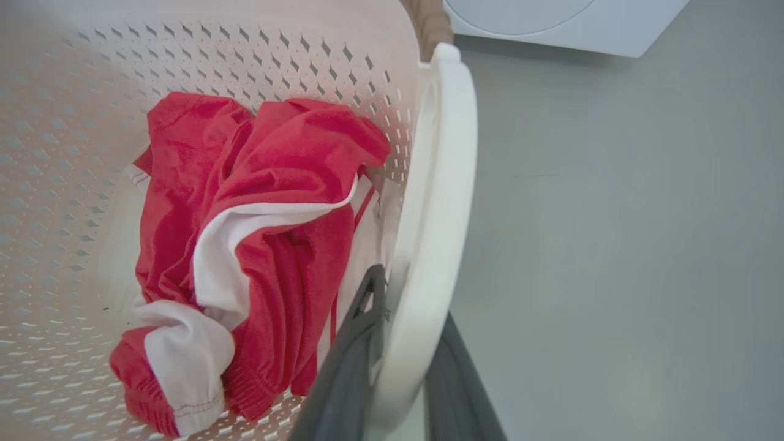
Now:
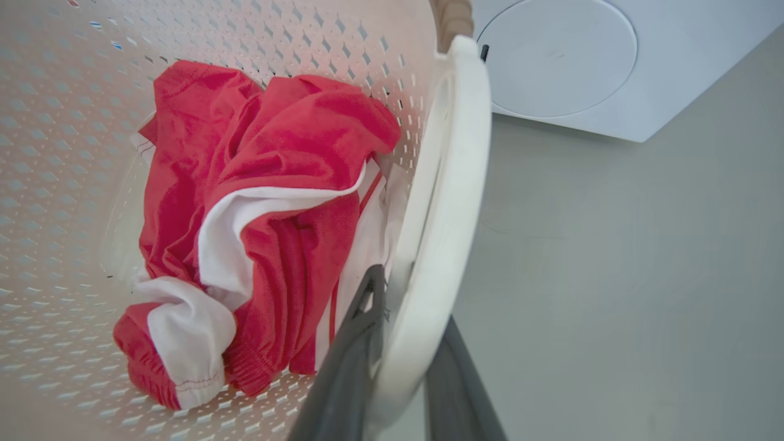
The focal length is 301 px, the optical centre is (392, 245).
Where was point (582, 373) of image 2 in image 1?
[547, 344]
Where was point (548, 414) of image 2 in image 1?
[519, 390]
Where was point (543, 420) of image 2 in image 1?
[515, 397]
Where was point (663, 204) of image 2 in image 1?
[603, 176]
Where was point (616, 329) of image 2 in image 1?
[574, 297]
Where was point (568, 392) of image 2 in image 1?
[536, 365]
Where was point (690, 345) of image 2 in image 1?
[645, 306]
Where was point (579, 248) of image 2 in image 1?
[531, 224]
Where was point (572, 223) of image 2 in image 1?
[522, 201]
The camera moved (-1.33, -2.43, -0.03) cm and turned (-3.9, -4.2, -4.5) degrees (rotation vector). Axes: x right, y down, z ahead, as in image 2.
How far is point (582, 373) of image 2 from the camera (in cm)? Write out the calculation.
In image 1: (547, 344)
Lens distortion: small
Without the rotation = (547, 344) rotated by (3.9, 4.2, 4.5) degrees = (565, 338)
Disparity in y = 338 - 373 = -35 px
Pixels from centre = 338 - 245 = 93 px
Depth = (focal length * move down - pixels from centre * move ahead) / disparity = (301 * (-2.43) - 93 * (-0.03)) / (-35) = (-731.43 - (-2.79)) / (-35) = -728.64 / (-35) = 20.8 cm
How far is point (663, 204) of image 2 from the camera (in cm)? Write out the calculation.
In image 1: (603, 176)
Lens distortion: small
Without the rotation = (603, 176) rotated by (3.9, 4.2, 4.5) degrees = (648, 168)
Disparity in y = 168 - 204 = -36 px
Pixels from centre = 168 - 245 = -77 px
Depth = (focal length * move down - pixels from centre * move ahead) / disparity = (301 * (-2.43) - (-77) * (-0.03)) / (-36) = (-731.43 - 2.31) / (-36) = -733.74 / (-36) = 20.4 cm
